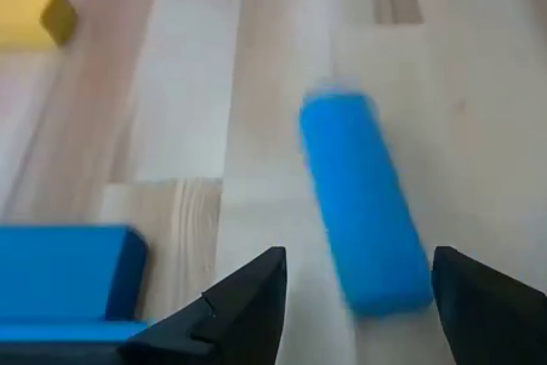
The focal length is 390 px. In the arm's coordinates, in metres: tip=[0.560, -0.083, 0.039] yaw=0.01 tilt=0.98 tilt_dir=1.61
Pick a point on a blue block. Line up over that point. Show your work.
Blue block: pixel (363, 237)
Going straight down, the gripper lands at: (361, 272)
Gap right in the image ~ 0.001 m
Gap up in the image ~ 0.010 m
Image right, in the arm's axes = (cos(yaw), sin(yaw)) = (cos(0.01), sin(0.01)) = (1.000, 0.010)
Image up, in the arm's axes = (-sin(yaw), cos(yaw)) = (-0.010, 1.000)
Move = gap right * image right + gap up * image up = 0.001 * (1.000, 0.010) + 0.010 * (-0.010, 1.000) = (0.001, 0.010) m
Goal = tip + move = (0.560, -0.083) + (0.001, 0.010) = (0.561, -0.073) m
Length of the move = sqrt(0.001**2 + 0.010**2) = 0.010 m
Lined up already (within 0.02 m)? 0.010 < 0.02, so yes
